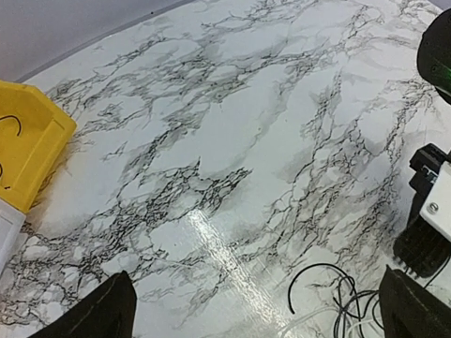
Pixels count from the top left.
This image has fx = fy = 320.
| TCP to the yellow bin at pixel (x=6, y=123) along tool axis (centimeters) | 24.9 |
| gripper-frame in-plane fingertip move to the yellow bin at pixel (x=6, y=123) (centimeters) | left 33.9, then down 4.7 |
